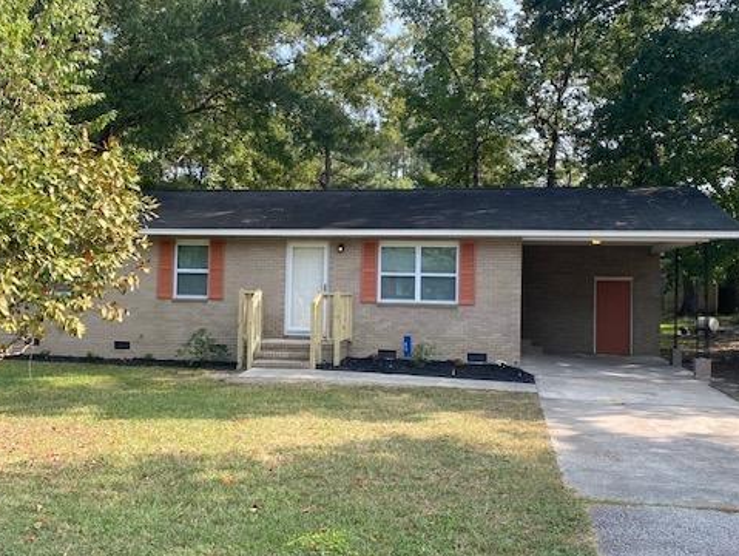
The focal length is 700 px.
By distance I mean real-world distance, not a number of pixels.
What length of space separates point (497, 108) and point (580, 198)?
412 inches

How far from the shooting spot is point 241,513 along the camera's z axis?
4.76 meters

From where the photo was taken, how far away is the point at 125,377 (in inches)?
462

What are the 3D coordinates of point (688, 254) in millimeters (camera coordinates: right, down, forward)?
(8539, -643, 18973)

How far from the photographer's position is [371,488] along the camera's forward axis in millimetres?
5411

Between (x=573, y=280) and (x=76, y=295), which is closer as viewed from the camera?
(x=76, y=295)

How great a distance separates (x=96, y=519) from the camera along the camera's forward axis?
14.9 feet

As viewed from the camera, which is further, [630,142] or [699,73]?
[630,142]

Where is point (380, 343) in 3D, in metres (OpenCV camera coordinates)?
(0.21, 1.29, 13.82)

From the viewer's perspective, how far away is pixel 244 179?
27.3 meters

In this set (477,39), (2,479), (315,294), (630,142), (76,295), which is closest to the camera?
(2,479)

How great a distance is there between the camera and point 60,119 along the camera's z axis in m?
10.8

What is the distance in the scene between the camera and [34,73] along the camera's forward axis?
33.2ft

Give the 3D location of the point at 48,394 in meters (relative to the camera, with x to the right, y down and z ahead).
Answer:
(-4.46, 1.62, 9.62)

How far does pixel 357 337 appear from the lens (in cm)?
1393

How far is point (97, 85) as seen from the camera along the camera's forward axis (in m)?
18.6

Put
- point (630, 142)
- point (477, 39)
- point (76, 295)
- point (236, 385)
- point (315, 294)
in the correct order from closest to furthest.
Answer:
point (76, 295), point (236, 385), point (315, 294), point (630, 142), point (477, 39)

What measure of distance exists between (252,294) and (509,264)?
4.94 meters

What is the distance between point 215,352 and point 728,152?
1521 centimetres

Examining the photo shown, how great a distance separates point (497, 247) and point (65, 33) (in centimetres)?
847

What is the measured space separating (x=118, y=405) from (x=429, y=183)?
70.9 feet

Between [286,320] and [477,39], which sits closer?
[286,320]

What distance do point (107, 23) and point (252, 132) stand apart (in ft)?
20.1
